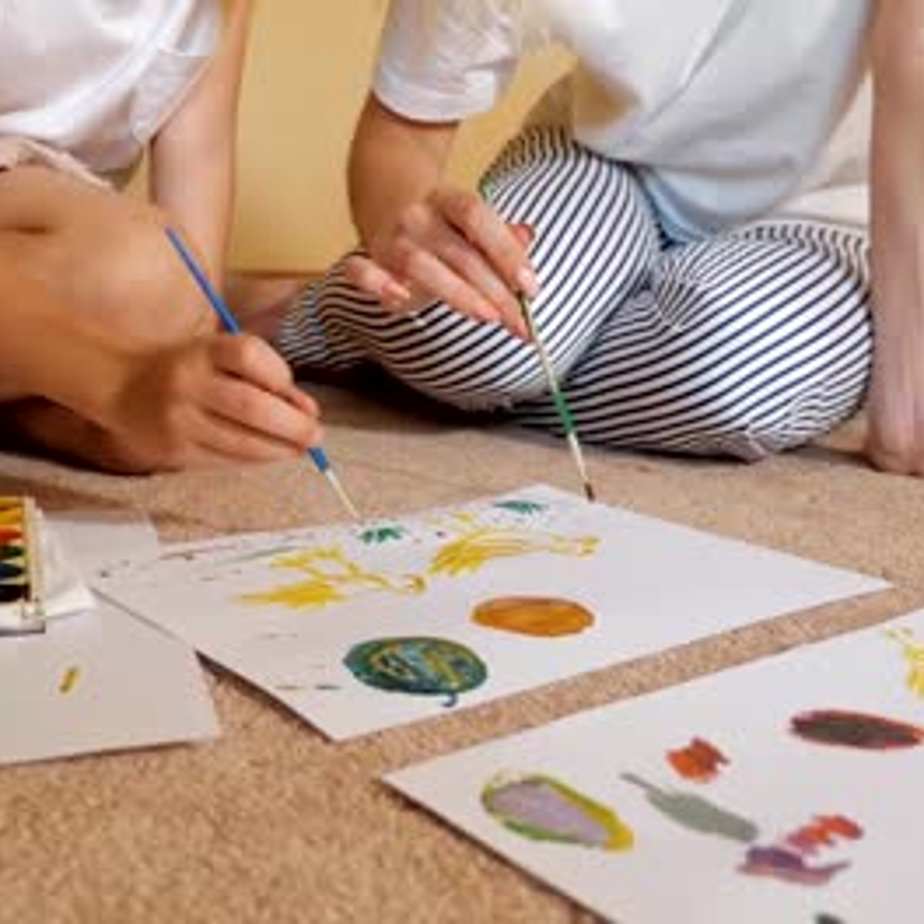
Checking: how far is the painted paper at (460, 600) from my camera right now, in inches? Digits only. 34.4
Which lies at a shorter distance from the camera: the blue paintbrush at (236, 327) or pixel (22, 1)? blue paintbrush at (236, 327)
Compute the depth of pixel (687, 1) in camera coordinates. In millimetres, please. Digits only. 1262
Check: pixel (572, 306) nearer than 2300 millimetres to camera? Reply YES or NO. YES
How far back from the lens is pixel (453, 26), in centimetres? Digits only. 127.2
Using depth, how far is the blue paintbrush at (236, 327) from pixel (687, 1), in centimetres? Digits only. 44.6
